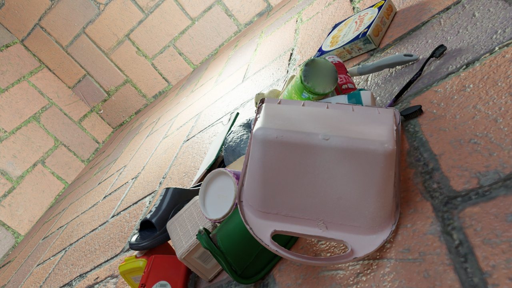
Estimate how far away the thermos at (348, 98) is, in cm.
66.7
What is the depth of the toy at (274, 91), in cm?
98.2
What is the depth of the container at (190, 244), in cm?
63.6
